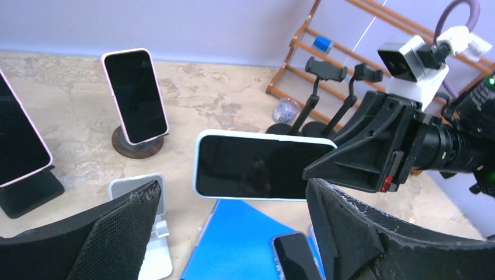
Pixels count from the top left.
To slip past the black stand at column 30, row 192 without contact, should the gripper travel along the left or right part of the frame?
Right
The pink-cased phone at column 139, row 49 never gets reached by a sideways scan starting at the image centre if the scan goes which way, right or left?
Right
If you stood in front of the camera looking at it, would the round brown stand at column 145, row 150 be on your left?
No
